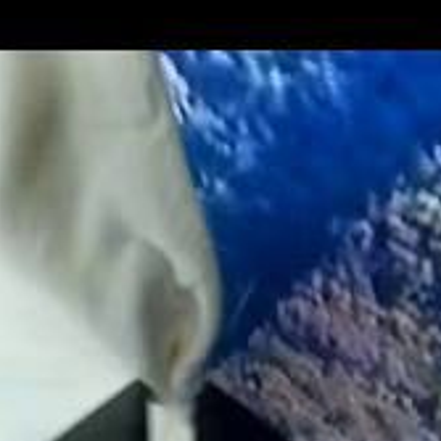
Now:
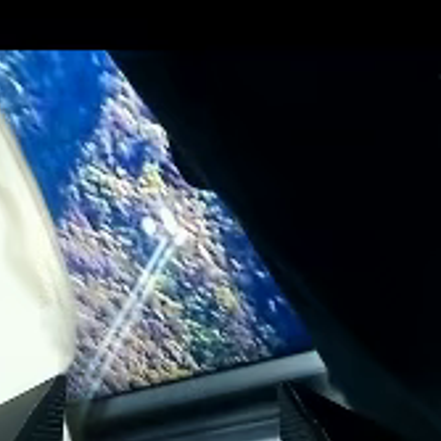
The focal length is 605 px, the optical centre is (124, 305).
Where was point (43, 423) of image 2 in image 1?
on the gripper
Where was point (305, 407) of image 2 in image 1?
on the gripper
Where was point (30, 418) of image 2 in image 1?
on the gripper
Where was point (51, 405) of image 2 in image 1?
on the gripper
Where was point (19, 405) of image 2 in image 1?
on the gripper
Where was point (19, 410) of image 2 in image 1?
on the gripper
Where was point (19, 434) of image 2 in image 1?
on the gripper
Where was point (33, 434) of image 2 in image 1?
on the gripper
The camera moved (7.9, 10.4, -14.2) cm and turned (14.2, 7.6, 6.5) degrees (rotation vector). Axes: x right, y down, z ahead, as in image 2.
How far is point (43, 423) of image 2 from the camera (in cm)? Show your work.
Same point in image 1: it moves with the camera, so can't triangulate
Depth ≈ 14.6 cm
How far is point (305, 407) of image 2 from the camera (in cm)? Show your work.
Same point in image 1: it moves with the camera, so can't triangulate
Depth ≈ 14.5 cm
